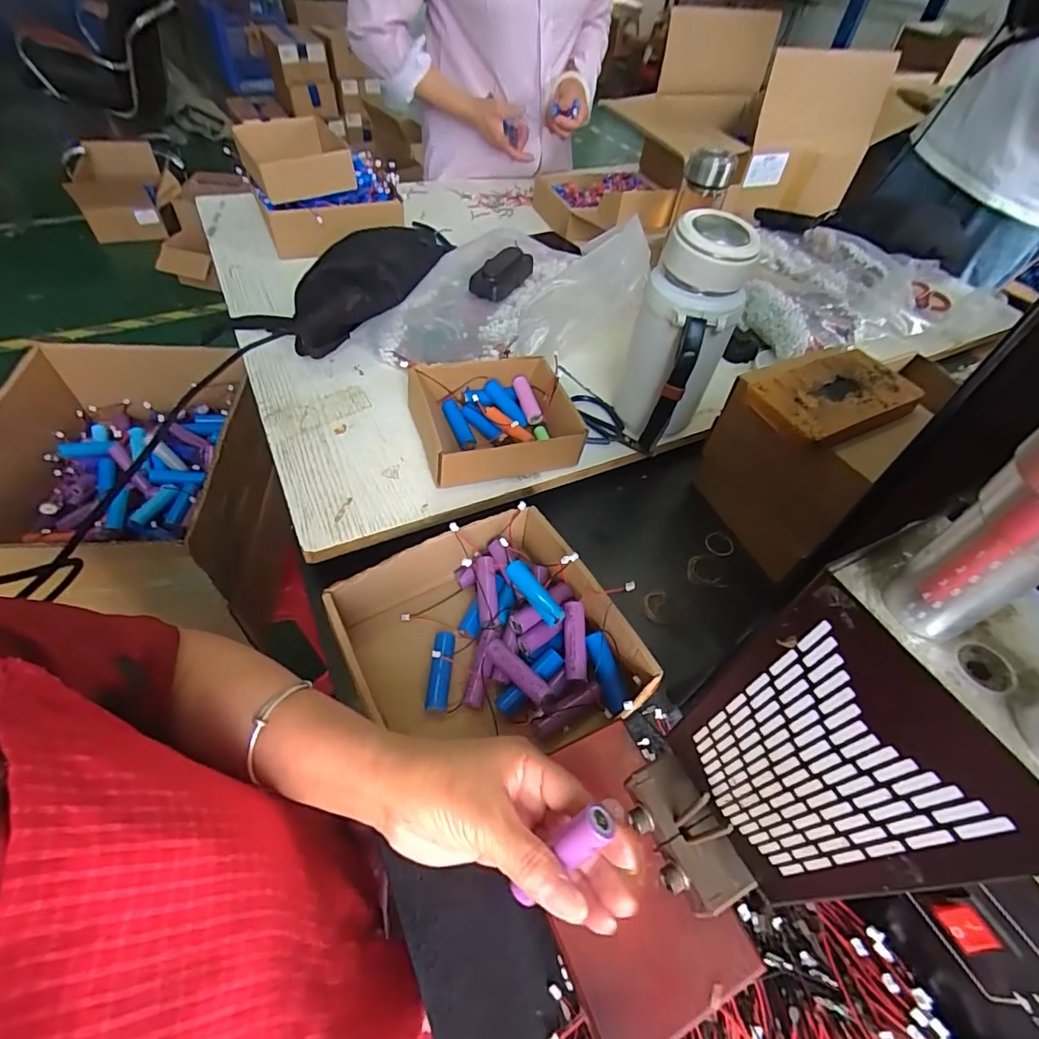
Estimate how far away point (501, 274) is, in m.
0.664
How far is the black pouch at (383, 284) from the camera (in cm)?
64.3
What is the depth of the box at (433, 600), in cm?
43.2
